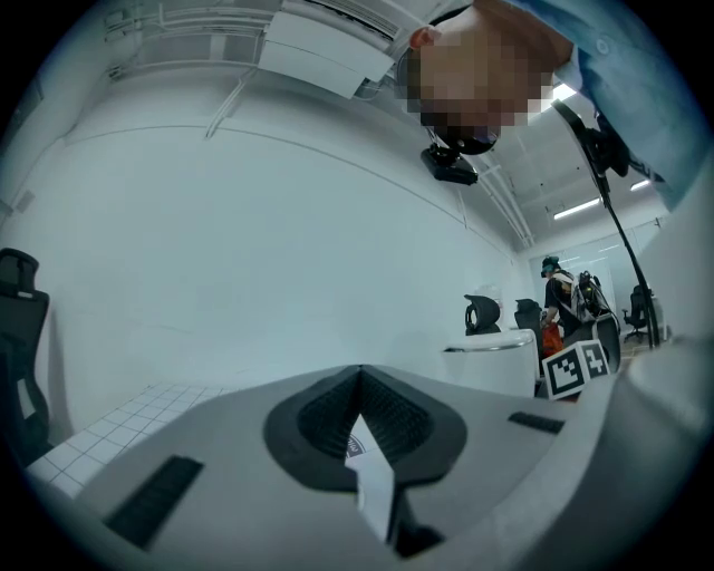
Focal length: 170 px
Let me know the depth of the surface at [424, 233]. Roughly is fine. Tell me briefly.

Approximately 1.3 m.

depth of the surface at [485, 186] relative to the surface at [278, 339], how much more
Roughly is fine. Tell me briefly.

Close to 1.1 m.

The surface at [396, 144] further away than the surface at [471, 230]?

nope

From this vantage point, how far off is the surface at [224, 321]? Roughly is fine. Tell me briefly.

Somewhere near 0.5 m.

